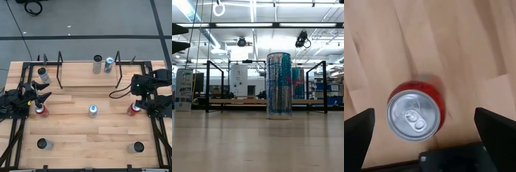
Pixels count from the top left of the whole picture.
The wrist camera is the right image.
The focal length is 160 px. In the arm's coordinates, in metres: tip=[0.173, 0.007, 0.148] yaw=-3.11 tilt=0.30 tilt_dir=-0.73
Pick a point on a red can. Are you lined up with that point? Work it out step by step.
Red can: at (414, 114)
Spot straight below the gripper: (432, 99)
Error right in the picture: about -0.017 m
Error up in the picture: about -0.015 m
Picture right, in the arm's axes = (cos(yaw), sin(yaw)) = (cos(-3.11), sin(-3.11)) = (-1.000, -0.032)
Picture up, in the arm's axes = (-sin(yaw), cos(yaw)) = (0.032, -1.000)
Move = error right * picture right + error up * picture up = -0.017 * (-1.000, -0.032) + (-0.015) * (0.032, -1.000) = (0.017, 0.016) m
New position = tip + move = (0.173, 0.007) + (0.017, 0.016) = (0.190, 0.023) m
Length of the move = sqrt(0.017^2 + 0.016^2) = 0.023 m
Lined up (within 0.02 m)? 0.023 >= 0.02, so no
